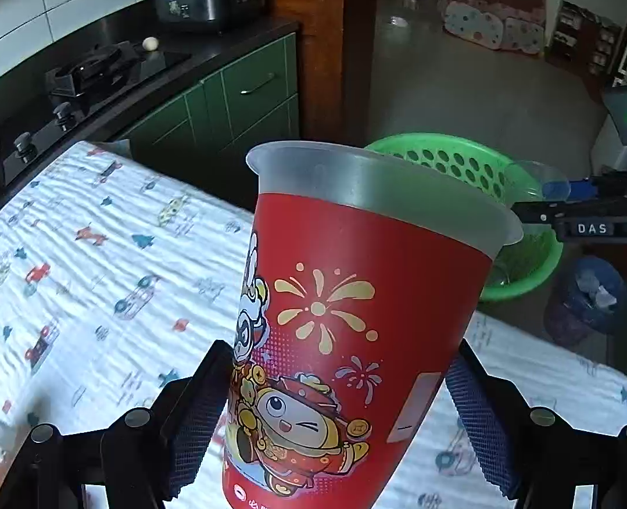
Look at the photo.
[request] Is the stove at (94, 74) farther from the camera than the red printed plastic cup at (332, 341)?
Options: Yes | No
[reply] Yes
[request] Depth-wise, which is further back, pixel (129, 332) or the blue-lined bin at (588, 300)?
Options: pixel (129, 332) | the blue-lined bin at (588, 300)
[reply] the blue-lined bin at (588, 300)
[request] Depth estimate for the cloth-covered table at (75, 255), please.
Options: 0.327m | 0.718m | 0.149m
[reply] 0.327m
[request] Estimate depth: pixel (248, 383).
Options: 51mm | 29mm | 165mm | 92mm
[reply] 92mm
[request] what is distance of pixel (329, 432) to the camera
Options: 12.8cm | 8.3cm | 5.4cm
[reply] 8.3cm
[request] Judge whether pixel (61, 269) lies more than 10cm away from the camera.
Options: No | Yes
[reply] Yes
